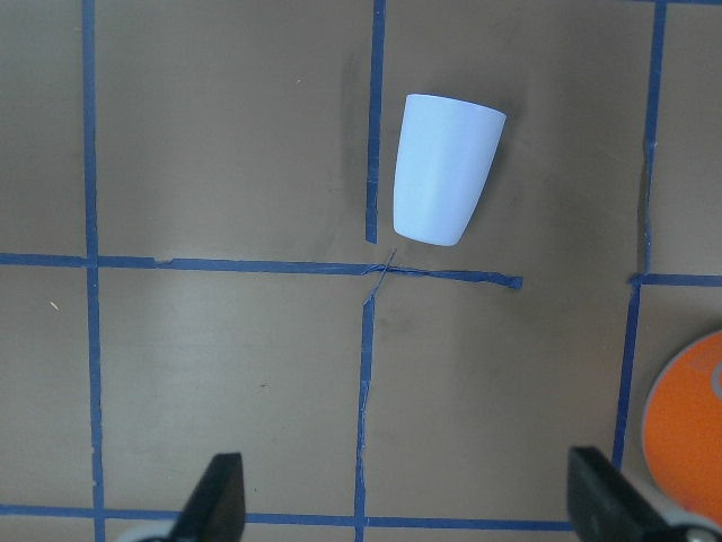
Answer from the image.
- Actual length of the cup at (449, 136), please. Tell me briefly.
- 10.6cm end to end.
- How much is the width of the cup at (449, 136)? Tell me briefly.
- 7.0cm
- What's the depth of the cup at (449, 136) in this frame? Answer in a sentence.
- It's about 38.4cm away.
